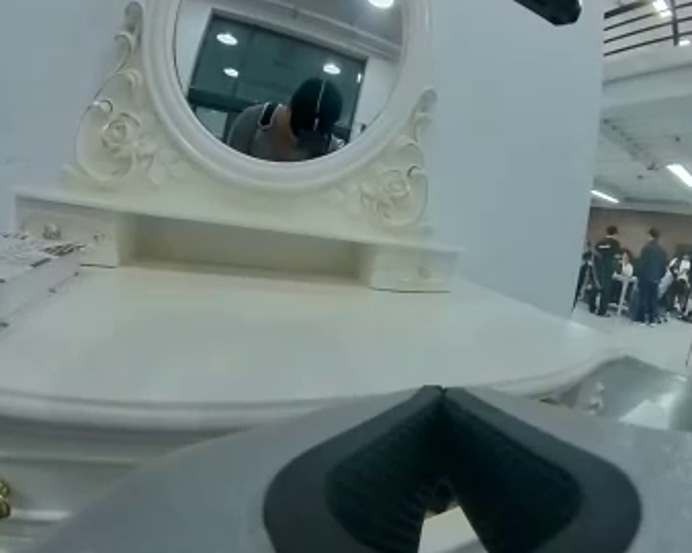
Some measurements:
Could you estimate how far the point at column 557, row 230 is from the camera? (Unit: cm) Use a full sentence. From the lens, the point at column 557, row 230 is about 79.3 cm away.
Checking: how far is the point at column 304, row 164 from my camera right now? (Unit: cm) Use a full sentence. The distance between the lens and the point at column 304, row 164 is 54.7 cm.
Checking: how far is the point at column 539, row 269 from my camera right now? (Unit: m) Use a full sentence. Relative to the camera, the point at column 539, row 269 sits at a depth of 0.796 m.
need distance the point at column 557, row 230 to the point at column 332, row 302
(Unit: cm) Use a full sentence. The estimated distance from the point at column 332, row 302 to the point at column 557, row 230 is 77.1 cm.
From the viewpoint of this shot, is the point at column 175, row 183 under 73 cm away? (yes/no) yes
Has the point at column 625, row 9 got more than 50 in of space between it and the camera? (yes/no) yes
